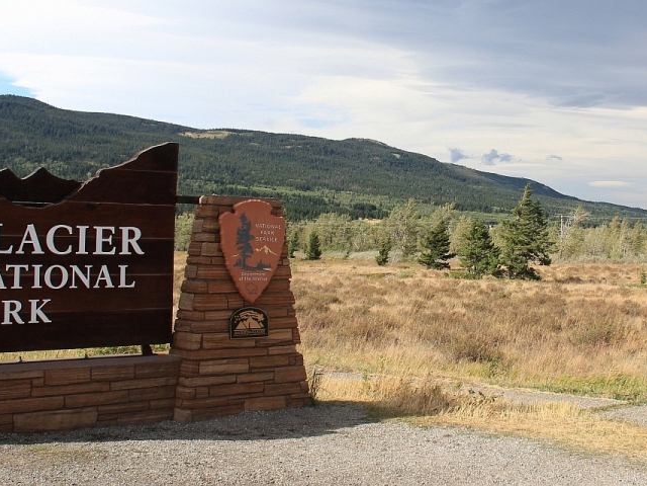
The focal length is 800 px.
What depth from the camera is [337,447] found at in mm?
6742

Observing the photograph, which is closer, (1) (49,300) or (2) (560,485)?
(2) (560,485)

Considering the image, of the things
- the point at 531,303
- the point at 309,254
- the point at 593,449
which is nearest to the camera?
the point at 593,449

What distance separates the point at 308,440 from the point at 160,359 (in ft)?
6.01

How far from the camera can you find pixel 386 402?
29.2 feet

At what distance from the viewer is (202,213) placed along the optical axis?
819 centimetres

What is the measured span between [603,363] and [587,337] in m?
2.74

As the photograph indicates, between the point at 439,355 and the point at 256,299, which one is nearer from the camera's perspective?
the point at 256,299

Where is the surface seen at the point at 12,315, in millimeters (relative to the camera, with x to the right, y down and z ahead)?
(-2731, 643, 7485)

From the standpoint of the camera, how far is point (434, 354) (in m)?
14.6

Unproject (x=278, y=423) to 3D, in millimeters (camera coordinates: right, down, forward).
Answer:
(-425, 1755, 7864)

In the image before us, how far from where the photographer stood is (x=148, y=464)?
607cm

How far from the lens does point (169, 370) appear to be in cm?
797

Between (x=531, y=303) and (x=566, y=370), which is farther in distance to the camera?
(x=531, y=303)

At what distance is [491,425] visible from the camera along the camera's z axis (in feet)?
25.0

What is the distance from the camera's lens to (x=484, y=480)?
5.66m

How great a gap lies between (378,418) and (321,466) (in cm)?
208

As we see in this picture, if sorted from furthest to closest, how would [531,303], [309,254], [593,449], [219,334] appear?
[309,254] > [531,303] > [219,334] > [593,449]

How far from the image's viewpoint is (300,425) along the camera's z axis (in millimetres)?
7745

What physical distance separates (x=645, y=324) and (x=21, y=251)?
1592 cm

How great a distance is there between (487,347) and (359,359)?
2604mm

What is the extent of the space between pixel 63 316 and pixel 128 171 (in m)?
1.49

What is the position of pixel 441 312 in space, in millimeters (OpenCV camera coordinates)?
(3297, 1942, 22088)
